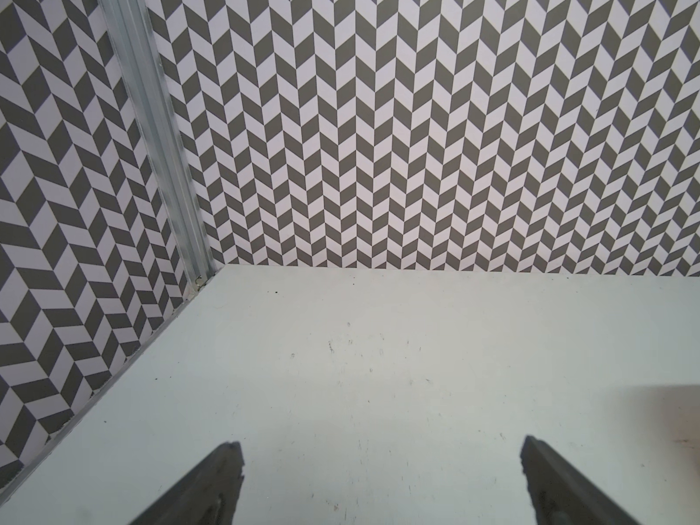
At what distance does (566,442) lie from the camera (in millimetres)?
221

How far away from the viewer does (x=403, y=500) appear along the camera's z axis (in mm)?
191

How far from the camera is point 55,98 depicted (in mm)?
302

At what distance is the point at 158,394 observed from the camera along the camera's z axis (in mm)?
277

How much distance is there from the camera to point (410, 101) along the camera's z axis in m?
0.403

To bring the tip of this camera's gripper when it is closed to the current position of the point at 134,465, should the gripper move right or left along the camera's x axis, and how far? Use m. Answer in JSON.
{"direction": "left", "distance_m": 0.168}

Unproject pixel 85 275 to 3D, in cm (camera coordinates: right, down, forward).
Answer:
(-27.7, 1.5, 32.8)

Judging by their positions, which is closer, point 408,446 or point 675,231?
point 408,446

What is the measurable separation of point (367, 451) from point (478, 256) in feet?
1.186

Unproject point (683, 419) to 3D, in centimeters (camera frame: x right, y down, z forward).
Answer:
(29.8, 13.0, 23.4)

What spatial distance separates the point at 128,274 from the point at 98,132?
150 mm

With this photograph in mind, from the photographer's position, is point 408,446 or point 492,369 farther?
point 492,369

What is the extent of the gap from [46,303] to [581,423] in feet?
1.628

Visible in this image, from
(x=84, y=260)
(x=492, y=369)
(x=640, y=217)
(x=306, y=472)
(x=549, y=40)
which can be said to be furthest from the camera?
(x=640, y=217)

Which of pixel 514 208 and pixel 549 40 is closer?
pixel 549 40

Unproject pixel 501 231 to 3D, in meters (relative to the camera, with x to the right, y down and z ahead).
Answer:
(0.245, -0.045, 0.463)

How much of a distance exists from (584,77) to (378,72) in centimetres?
26.4

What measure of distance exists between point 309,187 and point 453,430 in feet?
1.160

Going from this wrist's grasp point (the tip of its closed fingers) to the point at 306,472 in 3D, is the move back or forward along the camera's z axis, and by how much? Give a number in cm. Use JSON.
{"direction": "forward", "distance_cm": 11.9}

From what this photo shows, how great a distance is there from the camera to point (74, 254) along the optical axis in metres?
0.316

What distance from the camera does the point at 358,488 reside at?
0.655 feet

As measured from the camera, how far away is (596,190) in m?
0.430

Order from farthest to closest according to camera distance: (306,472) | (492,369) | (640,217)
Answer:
(640,217)
(492,369)
(306,472)

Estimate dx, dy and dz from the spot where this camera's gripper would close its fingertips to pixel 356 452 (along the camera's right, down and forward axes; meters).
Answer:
(-0.001, 0.083, 0.131)

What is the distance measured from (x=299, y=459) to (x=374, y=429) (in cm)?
6.4

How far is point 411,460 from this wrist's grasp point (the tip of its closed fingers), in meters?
0.156

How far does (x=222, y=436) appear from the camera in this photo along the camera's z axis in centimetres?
23.8
